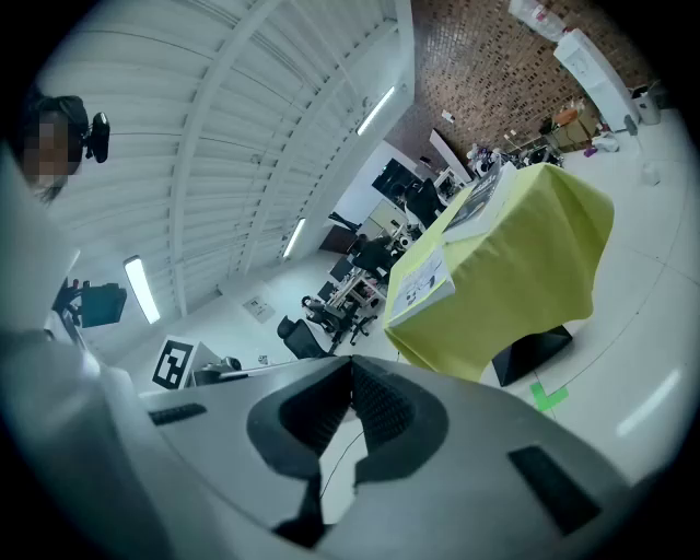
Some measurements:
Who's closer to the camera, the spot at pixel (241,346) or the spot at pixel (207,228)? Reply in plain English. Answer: The spot at pixel (207,228), I think.
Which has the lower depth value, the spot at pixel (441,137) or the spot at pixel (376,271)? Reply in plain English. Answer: Should be the spot at pixel (376,271).
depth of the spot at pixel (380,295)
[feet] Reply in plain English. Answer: The spot at pixel (380,295) sits about 10 feet away.
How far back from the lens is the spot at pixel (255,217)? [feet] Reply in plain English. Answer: 9 feet from the camera.
